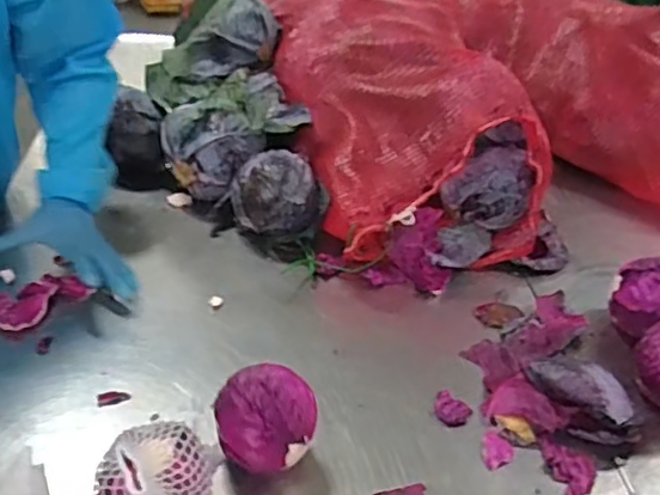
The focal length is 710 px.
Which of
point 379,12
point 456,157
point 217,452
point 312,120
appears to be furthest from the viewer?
point 379,12

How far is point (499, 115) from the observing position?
99.1cm

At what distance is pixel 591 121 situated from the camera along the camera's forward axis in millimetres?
1330

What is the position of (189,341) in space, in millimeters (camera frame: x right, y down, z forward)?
(-176, 117, 880)

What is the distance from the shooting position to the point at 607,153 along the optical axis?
1308 mm

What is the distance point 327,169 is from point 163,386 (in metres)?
0.42

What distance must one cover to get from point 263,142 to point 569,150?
58.2 cm

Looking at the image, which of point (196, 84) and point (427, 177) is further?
point (196, 84)

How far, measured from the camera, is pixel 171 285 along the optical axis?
0.95 m

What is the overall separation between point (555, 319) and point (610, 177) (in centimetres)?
46.9

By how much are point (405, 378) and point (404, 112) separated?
0.42 metres

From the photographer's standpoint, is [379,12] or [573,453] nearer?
[573,453]

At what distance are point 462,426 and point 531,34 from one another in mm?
902

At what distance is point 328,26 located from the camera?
120.3cm

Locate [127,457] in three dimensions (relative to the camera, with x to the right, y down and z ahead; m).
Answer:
(-0.173, 0.179, 0.599)

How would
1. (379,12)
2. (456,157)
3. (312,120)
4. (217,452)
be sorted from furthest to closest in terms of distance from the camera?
(379,12), (312,120), (456,157), (217,452)

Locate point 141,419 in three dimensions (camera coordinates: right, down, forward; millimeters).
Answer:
(-208, 190, 776)

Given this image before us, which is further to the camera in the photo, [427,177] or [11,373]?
[427,177]

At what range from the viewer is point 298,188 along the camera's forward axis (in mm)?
1020

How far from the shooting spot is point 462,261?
1060 millimetres

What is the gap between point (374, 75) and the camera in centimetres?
111.9

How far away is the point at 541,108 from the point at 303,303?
69.9 centimetres

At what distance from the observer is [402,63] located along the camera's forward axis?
1121mm
